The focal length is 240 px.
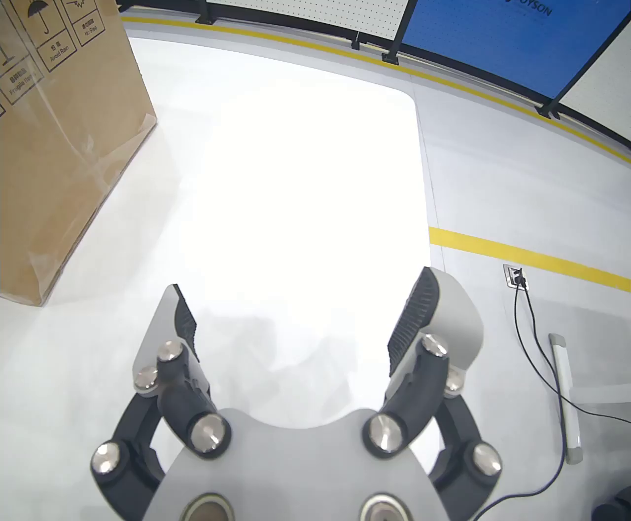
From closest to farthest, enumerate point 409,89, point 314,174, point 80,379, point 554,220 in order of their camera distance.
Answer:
point 80,379 → point 314,174 → point 554,220 → point 409,89

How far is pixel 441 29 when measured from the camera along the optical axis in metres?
1.662

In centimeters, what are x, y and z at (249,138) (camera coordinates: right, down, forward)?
(-7.8, -14.4, 29.0)

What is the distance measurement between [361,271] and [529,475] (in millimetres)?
1064

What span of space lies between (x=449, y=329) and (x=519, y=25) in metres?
2.680

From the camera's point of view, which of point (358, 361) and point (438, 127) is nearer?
point (358, 361)

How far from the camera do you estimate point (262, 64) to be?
36.1 cm

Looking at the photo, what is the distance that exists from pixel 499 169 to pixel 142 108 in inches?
71.92

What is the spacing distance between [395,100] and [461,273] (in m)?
0.898

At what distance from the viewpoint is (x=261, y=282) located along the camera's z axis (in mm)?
212

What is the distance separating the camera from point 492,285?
1.026m

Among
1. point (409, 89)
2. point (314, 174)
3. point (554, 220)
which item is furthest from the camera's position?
point (409, 89)

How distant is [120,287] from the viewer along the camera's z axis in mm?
192

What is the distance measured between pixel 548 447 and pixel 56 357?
1.304 metres

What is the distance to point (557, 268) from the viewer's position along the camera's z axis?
1127 mm

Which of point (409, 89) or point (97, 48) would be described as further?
point (409, 89)

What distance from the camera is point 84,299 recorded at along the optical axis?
184 mm

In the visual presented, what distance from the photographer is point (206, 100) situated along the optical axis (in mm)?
310

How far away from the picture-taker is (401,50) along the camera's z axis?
1.843m

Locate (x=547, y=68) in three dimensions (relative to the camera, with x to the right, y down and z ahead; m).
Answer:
(1.912, -1.524, 1.709)

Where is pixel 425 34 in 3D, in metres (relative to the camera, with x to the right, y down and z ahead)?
(0.875, -1.709, 1.716)

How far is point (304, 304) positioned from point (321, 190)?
0.133 m

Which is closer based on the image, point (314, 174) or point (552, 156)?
point (314, 174)
